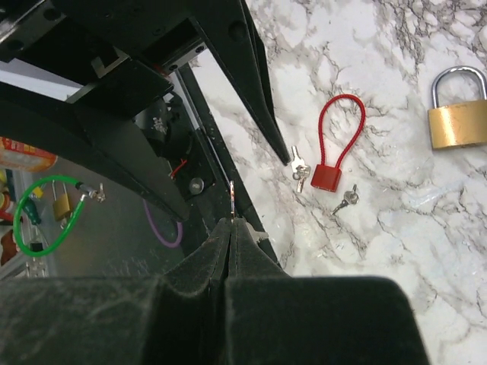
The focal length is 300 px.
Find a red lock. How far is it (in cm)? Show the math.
Position in the image: (327, 175)
Opposite edges: (324, 189), (348, 94)
Size in pixels = √((348 - 324)² + (189 - 94)²) = 98 px
Physical size ≈ 14.1 cm
Depth = focal length · physical size / size in pixels = 300 · 14.1 / 98 = 43.2 cm
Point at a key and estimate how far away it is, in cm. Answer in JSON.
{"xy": [351, 197], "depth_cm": 39.8}
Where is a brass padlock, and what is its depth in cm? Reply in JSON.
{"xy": [457, 125], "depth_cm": 33.9}
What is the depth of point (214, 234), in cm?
11.8
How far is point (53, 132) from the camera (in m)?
0.13
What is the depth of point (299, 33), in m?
0.47
